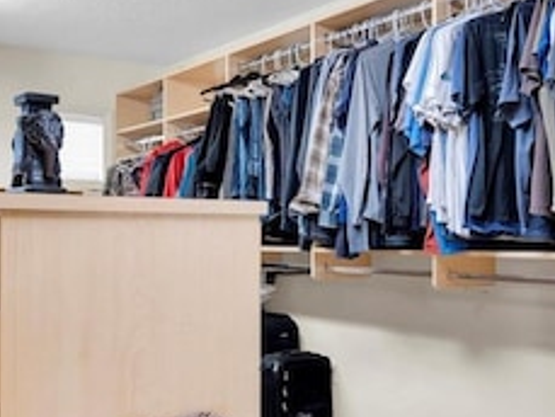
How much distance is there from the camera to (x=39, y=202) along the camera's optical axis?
1.70m

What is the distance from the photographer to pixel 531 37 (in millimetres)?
2233

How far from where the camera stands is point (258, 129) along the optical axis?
3.54 meters

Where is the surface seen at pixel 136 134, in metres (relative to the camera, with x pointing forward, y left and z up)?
(5.12, 0.96, 0.50)

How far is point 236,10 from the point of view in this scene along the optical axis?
4.21m

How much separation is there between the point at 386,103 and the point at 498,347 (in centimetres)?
111

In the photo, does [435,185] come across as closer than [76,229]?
No

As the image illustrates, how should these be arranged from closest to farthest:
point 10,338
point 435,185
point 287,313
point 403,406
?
point 10,338
point 435,185
point 403,406
point 287,313

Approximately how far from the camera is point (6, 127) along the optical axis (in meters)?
4.90

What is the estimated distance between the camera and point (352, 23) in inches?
132

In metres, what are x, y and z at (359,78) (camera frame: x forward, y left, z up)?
(2.89, -0.34, 0.51)

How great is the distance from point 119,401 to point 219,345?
0.30 meters

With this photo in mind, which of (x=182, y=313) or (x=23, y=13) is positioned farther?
(x=23, y=13)

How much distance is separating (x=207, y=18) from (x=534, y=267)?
2.51m

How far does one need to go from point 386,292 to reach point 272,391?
0.76 m

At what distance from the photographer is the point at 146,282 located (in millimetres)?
1875

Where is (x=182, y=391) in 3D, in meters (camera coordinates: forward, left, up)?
(1.92, 0.25, -0.49)

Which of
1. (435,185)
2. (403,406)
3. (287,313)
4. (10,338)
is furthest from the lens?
(287,313)

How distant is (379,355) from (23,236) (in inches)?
87.3

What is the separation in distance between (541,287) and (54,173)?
5.97 feet

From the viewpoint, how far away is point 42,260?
5.67ft

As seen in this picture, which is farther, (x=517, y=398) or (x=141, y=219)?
(x=517, y=398)

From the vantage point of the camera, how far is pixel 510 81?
2.29 m
